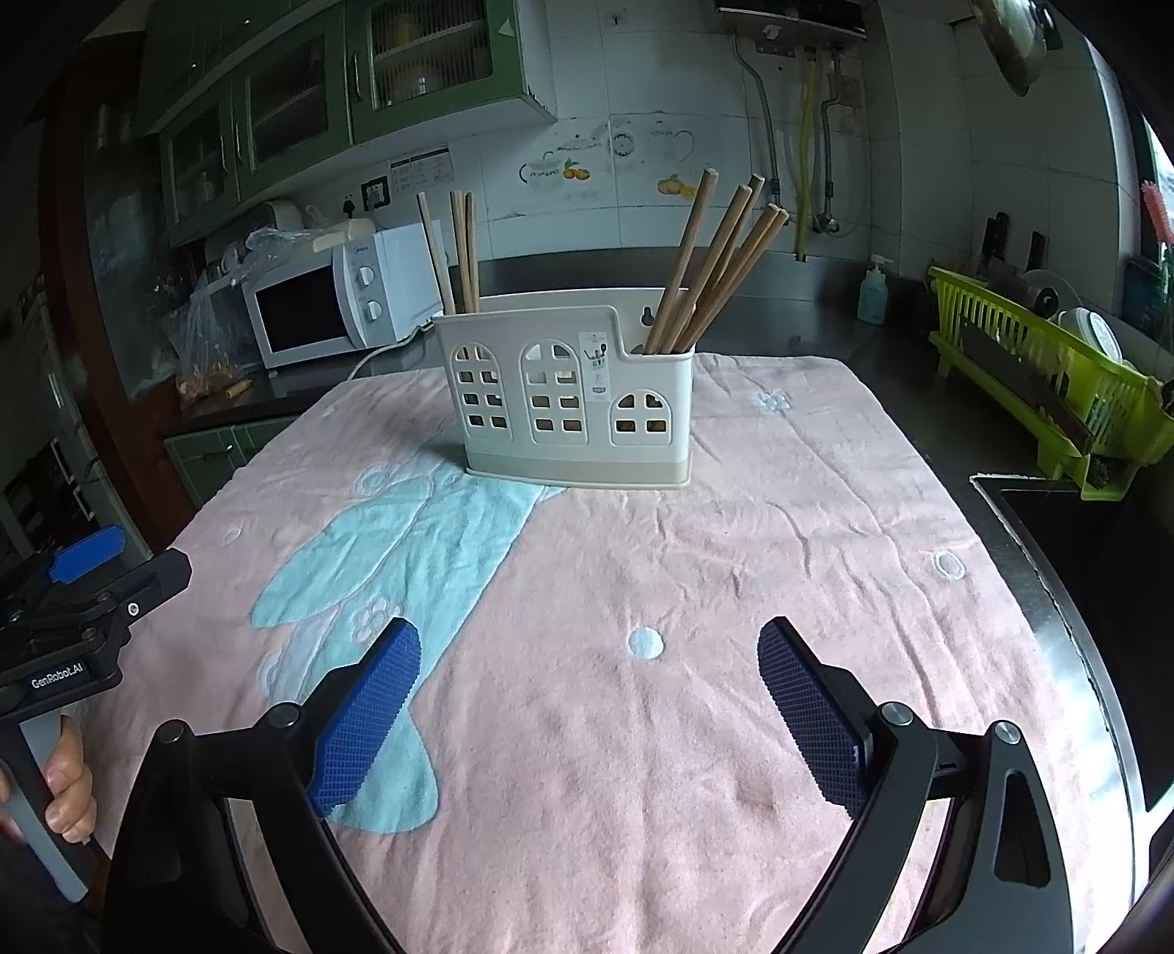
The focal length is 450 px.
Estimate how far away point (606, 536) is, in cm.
31.3
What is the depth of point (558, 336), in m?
0.293
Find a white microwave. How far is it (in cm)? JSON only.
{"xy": [360, 293], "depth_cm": 76.1}
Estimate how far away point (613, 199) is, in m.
0.920
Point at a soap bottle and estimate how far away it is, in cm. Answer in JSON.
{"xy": [874, 293], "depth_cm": 78.0}
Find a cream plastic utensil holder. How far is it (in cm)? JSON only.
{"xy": [556, 392], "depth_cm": 32.0}
